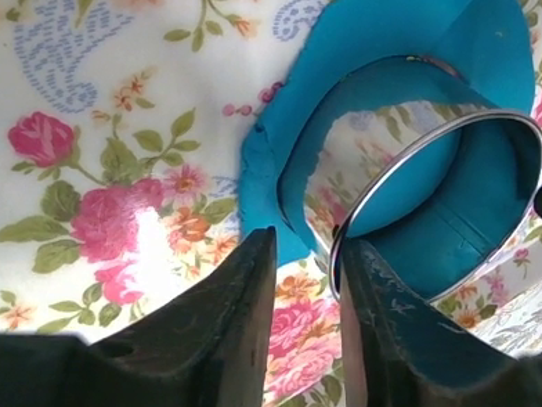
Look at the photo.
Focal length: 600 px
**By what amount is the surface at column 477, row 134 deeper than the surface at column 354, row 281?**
0.062 metres.

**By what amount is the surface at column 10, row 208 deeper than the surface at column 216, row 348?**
0.060 metres.

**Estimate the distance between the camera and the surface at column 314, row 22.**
0.144 metres.

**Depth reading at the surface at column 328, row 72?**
0.151 metres.

